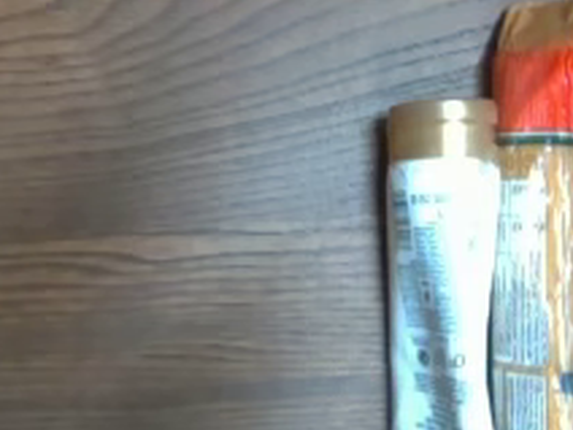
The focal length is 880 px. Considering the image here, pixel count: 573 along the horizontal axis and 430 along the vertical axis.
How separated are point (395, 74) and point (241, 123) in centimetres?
7.7

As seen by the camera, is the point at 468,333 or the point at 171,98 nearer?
the point at 468,333

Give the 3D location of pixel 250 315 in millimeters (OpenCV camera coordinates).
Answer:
(-18, 46, 413)

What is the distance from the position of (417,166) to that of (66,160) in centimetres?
16.3

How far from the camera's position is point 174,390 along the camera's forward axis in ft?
1.346

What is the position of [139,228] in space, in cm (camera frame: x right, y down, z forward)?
(-7.0, 0.6, 41.1)

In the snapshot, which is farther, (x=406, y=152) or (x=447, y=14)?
(x=447, y=14)

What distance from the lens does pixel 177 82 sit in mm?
414

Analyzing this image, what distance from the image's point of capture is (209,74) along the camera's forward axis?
415 millimetres

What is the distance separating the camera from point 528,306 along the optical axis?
37.6cm

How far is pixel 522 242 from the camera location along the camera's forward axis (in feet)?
1.234

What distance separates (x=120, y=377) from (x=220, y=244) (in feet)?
0.252

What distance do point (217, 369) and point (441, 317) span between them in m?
0.107

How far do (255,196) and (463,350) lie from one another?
0.116m

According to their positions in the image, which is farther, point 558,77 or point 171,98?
point 171,98

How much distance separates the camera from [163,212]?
412mm

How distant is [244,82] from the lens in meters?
0.416

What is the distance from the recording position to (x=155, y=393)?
1.345 ft

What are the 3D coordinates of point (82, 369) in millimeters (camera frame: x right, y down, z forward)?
(-96, 71, 408)

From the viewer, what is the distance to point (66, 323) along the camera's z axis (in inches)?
16.06

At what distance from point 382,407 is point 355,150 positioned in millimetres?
120
